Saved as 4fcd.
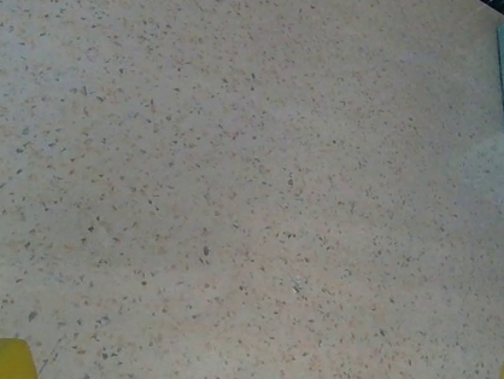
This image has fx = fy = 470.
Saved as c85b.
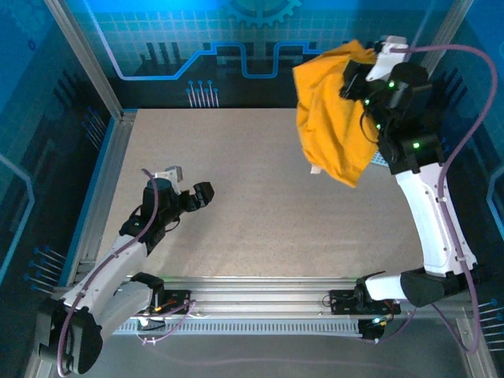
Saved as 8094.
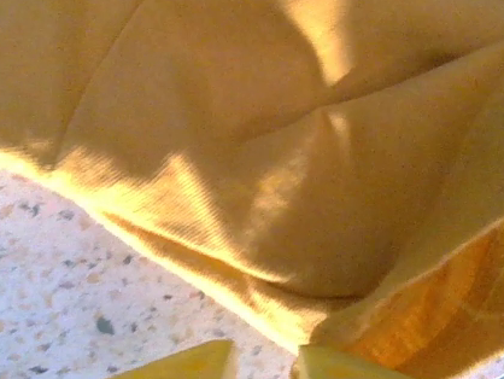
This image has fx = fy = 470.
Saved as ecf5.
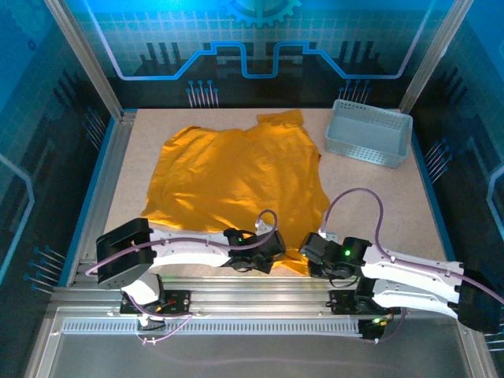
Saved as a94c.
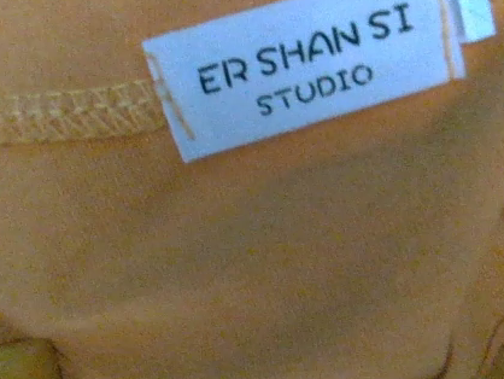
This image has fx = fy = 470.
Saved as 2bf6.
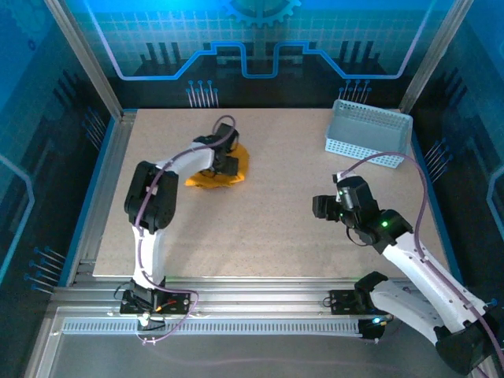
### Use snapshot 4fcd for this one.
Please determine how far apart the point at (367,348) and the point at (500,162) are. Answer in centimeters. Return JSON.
{"answer_cm": 29.6}

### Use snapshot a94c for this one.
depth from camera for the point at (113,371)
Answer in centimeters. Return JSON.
{"answer_cm": 9.1}

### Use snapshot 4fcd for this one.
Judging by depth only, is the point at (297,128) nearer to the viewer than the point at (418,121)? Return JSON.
{"answer": true}

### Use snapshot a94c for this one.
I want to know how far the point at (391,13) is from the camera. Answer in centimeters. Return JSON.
{"answer_cm": 7.3}

